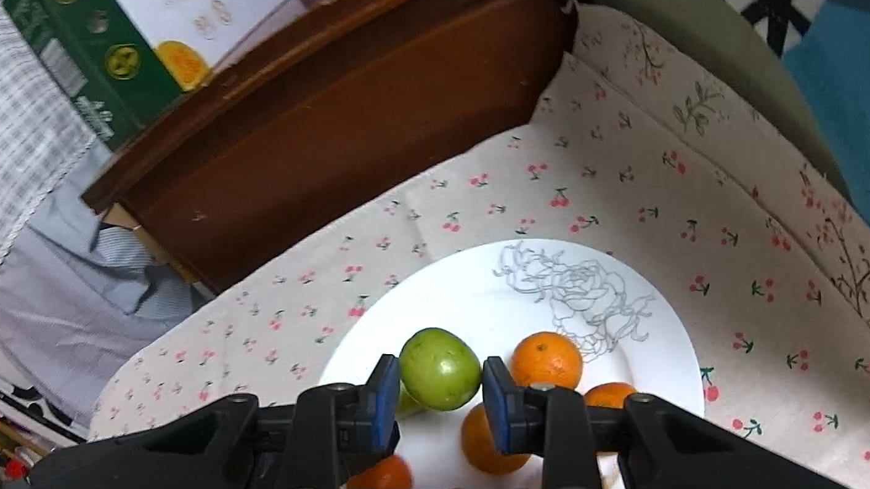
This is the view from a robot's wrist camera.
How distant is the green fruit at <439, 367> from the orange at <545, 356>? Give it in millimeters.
70 mm.
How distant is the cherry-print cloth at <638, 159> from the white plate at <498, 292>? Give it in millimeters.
120 mm.
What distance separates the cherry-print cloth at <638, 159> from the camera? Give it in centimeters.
26.1 cm.
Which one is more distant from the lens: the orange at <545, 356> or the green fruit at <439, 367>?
The orange.
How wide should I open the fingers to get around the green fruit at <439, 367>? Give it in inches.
1.1 in.
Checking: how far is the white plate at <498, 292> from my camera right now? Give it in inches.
10.2 in.
